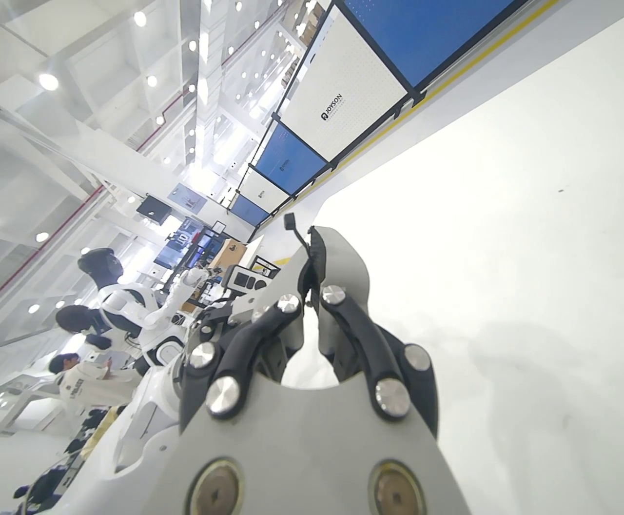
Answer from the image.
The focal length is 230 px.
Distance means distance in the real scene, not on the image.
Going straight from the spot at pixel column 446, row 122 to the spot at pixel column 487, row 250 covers 1.72 m.
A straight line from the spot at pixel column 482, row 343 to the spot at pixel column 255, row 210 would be 5.03 m long.
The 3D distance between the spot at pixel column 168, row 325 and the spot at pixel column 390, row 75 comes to 2.71 m.
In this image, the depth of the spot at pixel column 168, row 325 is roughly 1.36 m.
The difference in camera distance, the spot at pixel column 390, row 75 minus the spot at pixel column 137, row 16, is -2.17 m.
